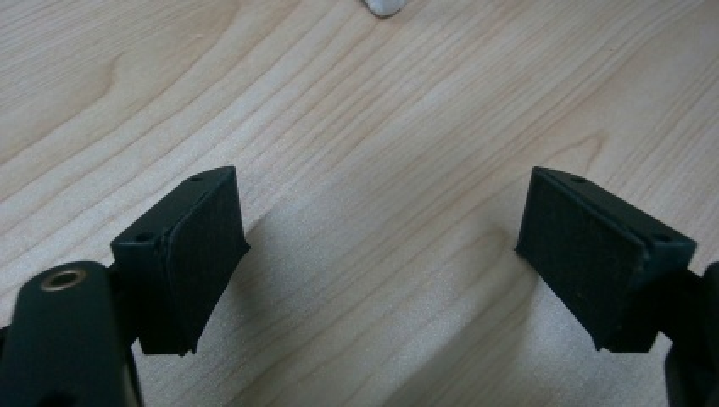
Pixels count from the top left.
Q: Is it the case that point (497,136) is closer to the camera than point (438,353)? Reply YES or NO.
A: NO
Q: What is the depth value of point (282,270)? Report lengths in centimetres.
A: 10.4 cm
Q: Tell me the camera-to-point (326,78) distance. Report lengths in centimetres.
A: 13.0 cm
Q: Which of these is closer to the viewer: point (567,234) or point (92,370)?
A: point (92,370)
